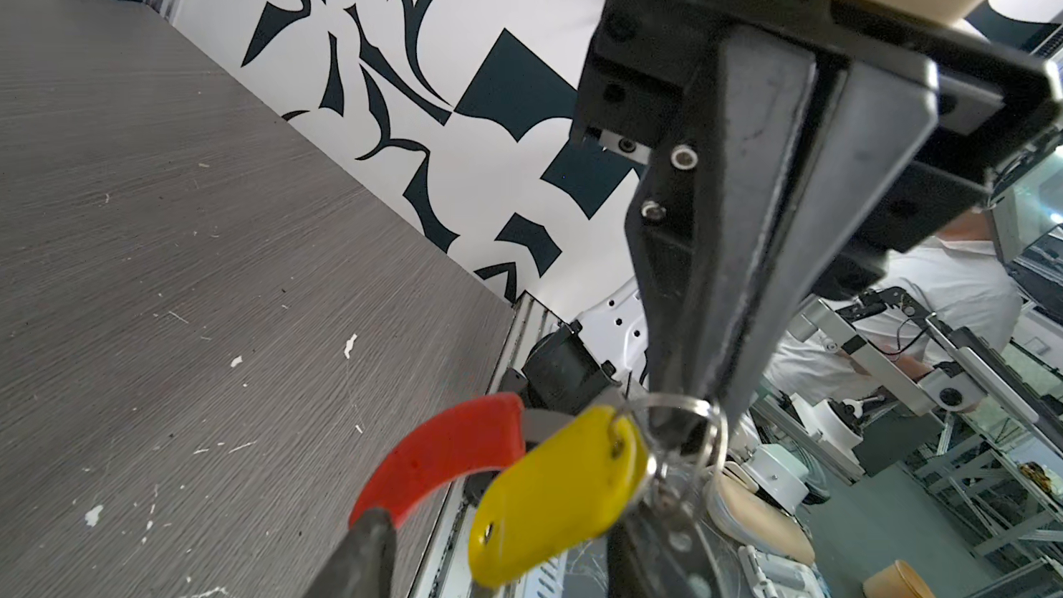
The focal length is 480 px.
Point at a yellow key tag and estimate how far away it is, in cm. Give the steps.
Pixel: (542, 486)
Opposite edges: (522, 458), (583, 541)
Apparent size = √((583 − 522)² + (541 − 458)²) = 103 px
Real size ≈ 1.9 cm
Distance from the camera = focal length × real size ÷ apparent size = 480 × 1.9 ÷ 103 = 8.9 cm
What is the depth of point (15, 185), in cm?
38.6
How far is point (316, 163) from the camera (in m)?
0.70
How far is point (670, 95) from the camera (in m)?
0.13
